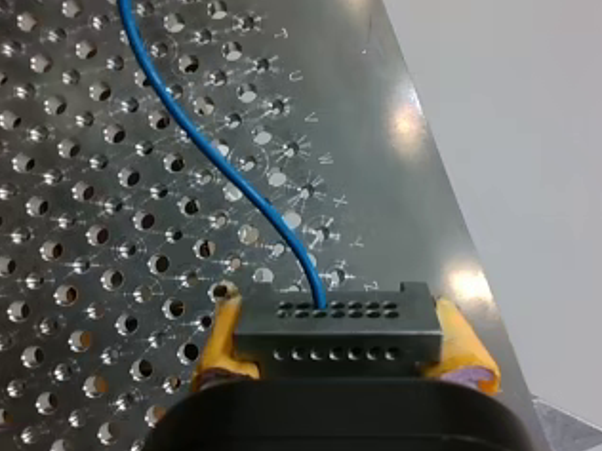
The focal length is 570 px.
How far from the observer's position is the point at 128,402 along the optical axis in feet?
0.79

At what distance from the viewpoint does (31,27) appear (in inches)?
10.26

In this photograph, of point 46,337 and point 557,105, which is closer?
point 46,337

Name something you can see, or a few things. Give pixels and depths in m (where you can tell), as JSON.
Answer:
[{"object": "table", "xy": [37, 233], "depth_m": 0.249}, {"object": "cable", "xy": [208, 155]}, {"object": "connector", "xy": [341, 318]}]

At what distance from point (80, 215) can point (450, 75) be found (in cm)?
17.6

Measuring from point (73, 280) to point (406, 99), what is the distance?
0.17 m

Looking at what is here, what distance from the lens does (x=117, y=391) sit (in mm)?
241

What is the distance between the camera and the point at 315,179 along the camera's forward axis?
253mm

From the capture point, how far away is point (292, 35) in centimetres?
26.2

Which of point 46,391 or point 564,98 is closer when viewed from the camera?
point 46,391

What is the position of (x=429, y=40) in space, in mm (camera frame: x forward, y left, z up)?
(266, -60, 85)

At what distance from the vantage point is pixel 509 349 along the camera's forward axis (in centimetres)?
24.4

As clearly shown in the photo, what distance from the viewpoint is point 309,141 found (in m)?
0.26

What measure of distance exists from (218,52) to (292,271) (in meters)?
0.10

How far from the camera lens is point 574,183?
0.26 metres

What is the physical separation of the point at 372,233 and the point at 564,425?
0.12 meters

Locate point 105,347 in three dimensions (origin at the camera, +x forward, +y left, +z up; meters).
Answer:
(0.244, 0.081, -0.051)
